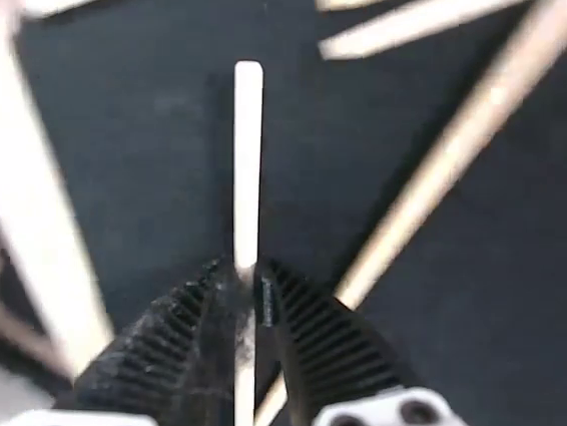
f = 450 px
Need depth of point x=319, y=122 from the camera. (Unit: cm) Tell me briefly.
The camera is separated from point x=319, y=122 by 11.2cm.
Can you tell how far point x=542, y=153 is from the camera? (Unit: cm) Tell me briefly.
The distance between the lens and point x=542, y=153 is 12.1cm.
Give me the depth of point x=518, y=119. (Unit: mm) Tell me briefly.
In this image, the depth of point x=518, y=119 is roughly 117mm.
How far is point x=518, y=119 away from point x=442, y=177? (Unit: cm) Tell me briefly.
As the crow flies, point x=518, y=119 to point x=442, y=177 is 2.3cm.
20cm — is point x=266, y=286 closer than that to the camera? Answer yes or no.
yes
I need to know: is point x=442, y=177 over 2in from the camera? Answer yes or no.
yes
